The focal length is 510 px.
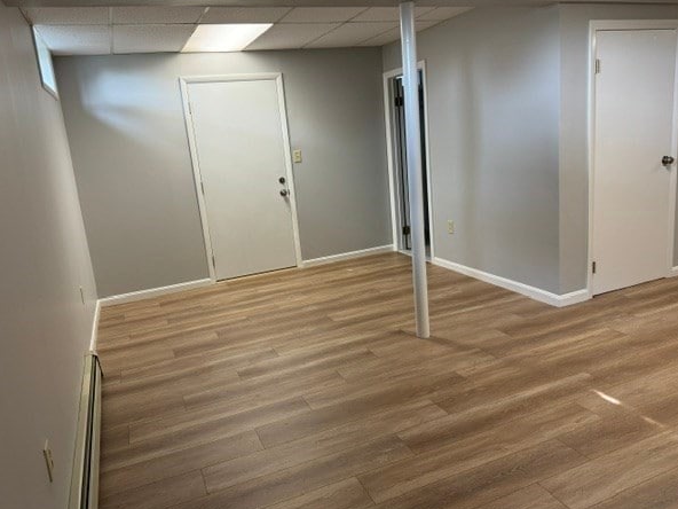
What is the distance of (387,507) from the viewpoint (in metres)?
1.95

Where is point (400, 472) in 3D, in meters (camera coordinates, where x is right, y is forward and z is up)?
(0.26, 2.13, -0.91)

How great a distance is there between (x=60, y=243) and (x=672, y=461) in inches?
126

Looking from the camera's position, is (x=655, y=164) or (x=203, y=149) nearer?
(x=655, y=164)

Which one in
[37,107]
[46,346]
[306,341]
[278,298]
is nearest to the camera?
[46,346]

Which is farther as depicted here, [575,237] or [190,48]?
[190,48]

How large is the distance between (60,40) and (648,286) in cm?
503

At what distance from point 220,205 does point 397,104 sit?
2.24 meters

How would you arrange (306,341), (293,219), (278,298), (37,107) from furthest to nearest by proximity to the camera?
(293,219) → (278,298) → (306,341) → (37,107)

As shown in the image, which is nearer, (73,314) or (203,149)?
(73,314)

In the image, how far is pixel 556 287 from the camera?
3841 mm

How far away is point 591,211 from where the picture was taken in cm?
381

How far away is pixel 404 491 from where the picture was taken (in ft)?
6.65

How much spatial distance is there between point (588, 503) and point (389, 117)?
4543mm

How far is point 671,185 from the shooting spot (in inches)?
161

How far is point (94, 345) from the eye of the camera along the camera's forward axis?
377cm

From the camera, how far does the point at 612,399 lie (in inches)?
100

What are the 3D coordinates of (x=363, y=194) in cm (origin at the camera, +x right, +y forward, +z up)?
(28, 583, 69)

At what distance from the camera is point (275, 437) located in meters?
2.47

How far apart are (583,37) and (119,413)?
3841mm

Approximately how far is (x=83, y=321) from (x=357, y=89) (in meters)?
3.70

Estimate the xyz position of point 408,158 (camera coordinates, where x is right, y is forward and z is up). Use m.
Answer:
(0.44, 3.26, 0.62)

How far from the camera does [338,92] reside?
550 cm
